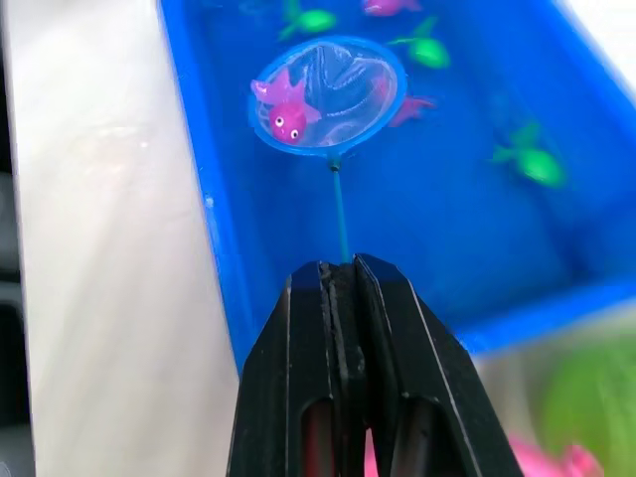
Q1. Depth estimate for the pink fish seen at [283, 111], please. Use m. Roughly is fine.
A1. 0.18 meters

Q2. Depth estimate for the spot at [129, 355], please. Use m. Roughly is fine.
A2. 0.19 meters

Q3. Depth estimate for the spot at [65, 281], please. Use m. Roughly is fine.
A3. 0.21 meters

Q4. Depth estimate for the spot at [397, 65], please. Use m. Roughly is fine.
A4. 0.18 meters

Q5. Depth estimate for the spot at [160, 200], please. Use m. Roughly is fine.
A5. 0.22 meters

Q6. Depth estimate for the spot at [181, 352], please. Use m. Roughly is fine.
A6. 0.19 meters

